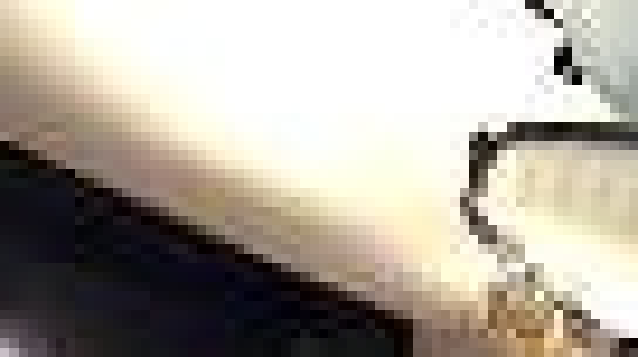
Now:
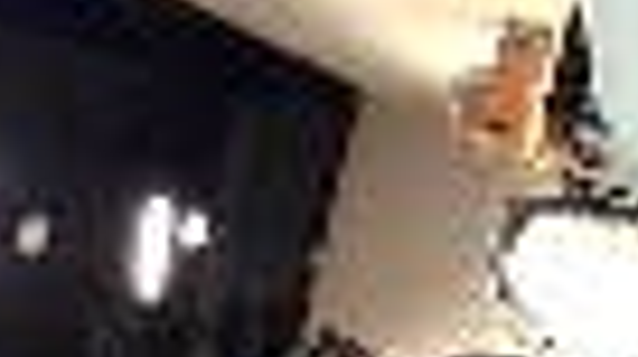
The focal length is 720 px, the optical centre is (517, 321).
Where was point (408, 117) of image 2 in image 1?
[457, 340]
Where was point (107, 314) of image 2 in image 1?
out of view
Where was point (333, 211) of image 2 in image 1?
out of view
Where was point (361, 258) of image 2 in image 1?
out of view
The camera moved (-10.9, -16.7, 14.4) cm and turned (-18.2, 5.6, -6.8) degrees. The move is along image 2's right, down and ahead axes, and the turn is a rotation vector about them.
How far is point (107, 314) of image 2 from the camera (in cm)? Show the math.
In image 1: out of view, so can't triangulate
Depth ≈ 340.1 cm
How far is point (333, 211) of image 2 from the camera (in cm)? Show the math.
In image 1: out of view, so can't triangulate
Depth ≈ 536.0 cm
